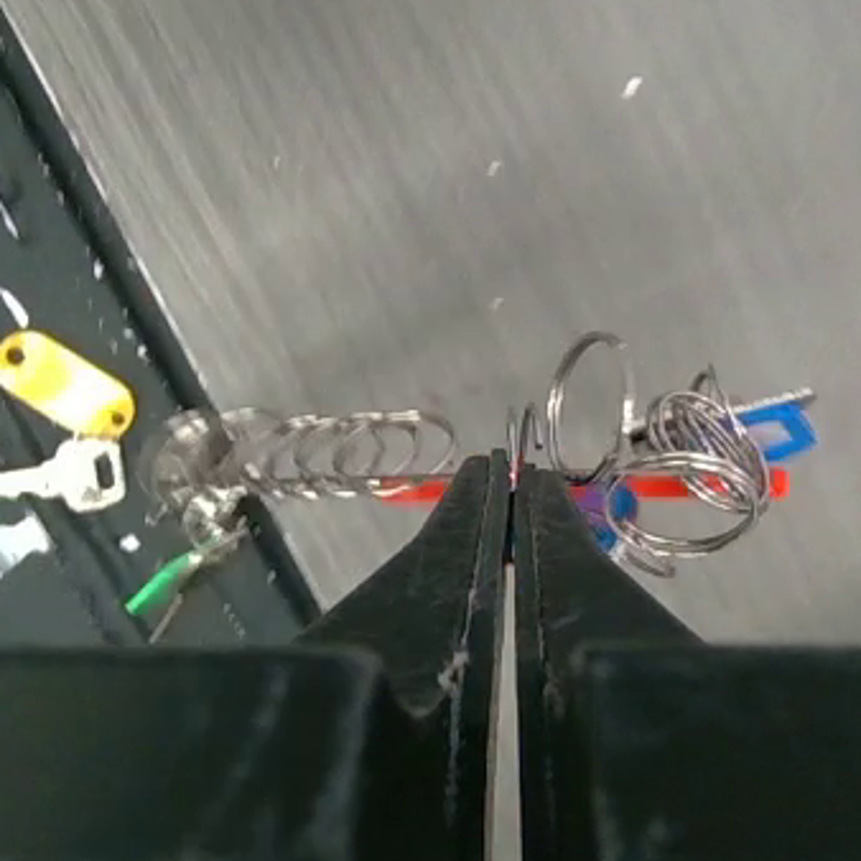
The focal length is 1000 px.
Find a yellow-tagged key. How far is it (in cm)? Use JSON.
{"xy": [54, 378], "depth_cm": 33.2}
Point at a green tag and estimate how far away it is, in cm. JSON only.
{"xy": [164, 584], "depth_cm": 34.5}
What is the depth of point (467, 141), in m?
0.360
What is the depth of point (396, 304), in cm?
35.8
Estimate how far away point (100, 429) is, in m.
0.335
